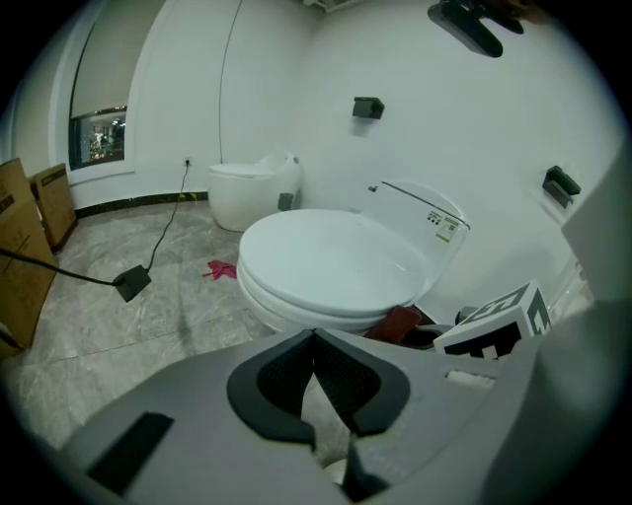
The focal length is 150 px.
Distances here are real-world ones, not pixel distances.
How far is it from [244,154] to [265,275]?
1.70m

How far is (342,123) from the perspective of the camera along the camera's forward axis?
2.988 ft

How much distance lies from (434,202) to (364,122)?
2.642ft

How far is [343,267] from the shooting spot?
239 millimetres

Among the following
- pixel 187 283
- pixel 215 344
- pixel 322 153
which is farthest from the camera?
pixel 322 153

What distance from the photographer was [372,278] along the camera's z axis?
0.775 feet

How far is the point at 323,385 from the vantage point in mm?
87

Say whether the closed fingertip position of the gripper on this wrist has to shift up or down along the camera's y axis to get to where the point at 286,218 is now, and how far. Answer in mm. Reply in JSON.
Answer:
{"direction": "up", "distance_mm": 134}

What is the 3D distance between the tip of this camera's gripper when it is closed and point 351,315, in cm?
8.2

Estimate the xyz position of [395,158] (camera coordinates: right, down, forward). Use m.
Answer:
(0.465, -0.562, 0.737)

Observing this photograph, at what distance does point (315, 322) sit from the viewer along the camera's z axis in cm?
17.8

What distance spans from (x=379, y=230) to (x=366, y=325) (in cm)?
33.4

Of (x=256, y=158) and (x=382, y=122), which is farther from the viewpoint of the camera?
(x=256, y=158)

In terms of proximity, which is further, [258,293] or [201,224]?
[201,224]

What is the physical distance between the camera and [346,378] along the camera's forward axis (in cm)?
6.8

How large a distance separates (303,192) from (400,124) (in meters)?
0.94

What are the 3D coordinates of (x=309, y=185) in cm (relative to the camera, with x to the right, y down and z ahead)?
(-6.4, -59.9, 126.1)

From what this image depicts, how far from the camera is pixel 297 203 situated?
141.1 cm

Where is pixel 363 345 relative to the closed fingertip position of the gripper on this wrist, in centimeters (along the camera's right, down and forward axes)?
(2.0, 0.2, -3.1)

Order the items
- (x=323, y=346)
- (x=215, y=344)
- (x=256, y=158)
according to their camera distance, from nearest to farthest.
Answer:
1. (x=323, y=346)
2. (x=215, y=344)
3. (x=256, y=158)

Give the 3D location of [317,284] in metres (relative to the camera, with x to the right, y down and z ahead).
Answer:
(0.001, 0.041, 0.193)

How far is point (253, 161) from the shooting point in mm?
1392

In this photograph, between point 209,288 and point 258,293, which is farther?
point 209,288

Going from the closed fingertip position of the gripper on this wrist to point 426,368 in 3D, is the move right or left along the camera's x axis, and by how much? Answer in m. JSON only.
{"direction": "right", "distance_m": 0.042}

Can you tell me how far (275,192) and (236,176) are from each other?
0.27m

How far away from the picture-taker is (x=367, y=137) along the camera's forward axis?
2.679 ft

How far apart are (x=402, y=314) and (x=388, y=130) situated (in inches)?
41.19
